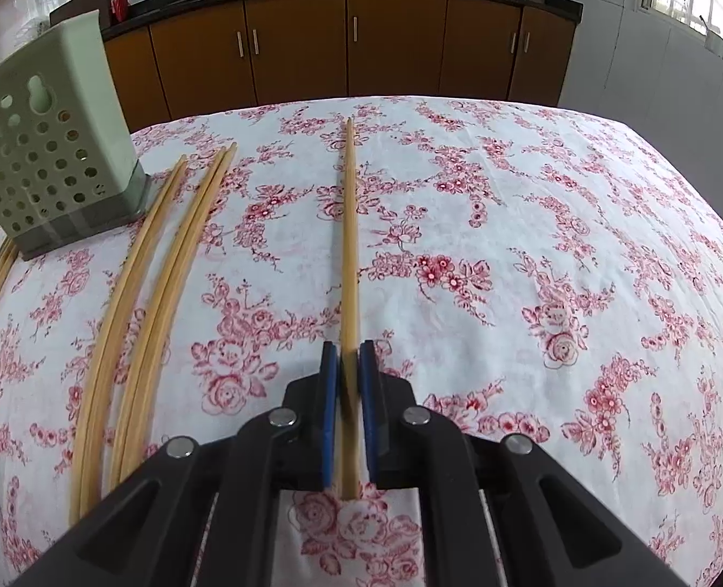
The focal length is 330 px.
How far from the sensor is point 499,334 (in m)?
0.140

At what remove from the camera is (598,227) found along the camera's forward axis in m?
0.191

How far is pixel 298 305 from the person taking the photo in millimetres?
147

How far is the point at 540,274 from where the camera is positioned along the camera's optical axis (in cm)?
16.1

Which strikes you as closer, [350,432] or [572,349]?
[350,432]

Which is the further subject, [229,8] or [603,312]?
[229,8]

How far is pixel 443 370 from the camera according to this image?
130mm

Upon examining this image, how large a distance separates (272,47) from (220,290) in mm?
1251

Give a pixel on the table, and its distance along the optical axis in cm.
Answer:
(593, 245), 17.8 cm

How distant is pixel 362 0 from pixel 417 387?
1.343 meters

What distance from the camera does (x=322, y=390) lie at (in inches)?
3.71

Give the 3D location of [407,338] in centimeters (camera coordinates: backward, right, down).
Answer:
(-13.8, 1.9, 1.9)

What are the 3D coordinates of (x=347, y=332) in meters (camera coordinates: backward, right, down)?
(-0.136, -0.006, 0.016)

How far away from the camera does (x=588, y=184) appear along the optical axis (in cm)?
22.5

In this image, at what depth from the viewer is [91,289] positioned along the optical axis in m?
0.146

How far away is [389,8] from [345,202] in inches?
49.70

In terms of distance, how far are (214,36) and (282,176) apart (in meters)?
1.179
